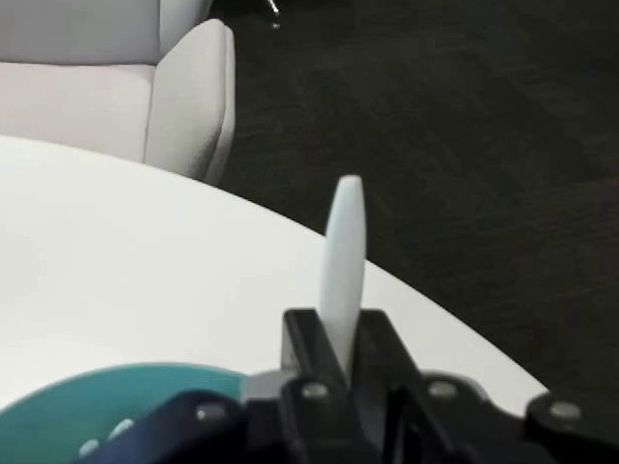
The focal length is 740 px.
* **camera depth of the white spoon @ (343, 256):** 18 cm.
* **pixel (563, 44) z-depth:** 222 cm.
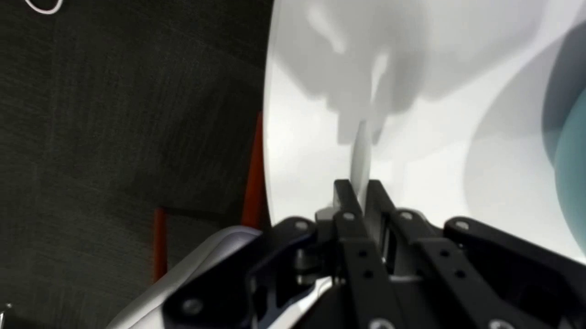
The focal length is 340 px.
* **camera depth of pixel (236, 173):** 102 cm.
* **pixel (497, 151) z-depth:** 21 cm.
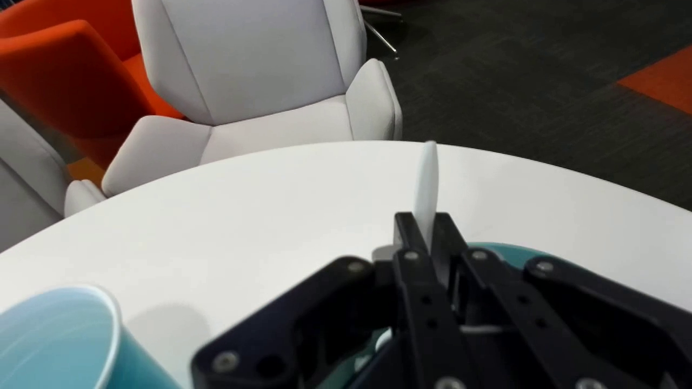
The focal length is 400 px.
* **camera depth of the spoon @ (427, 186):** 18 cm.
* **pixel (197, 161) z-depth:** 97 cm.
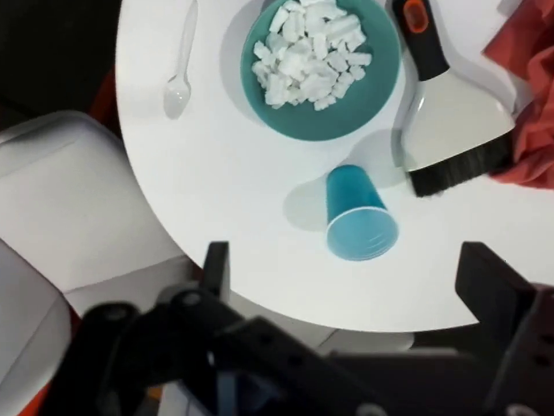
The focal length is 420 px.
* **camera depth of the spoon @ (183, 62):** 51 cm.
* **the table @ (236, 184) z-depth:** 63 cm.
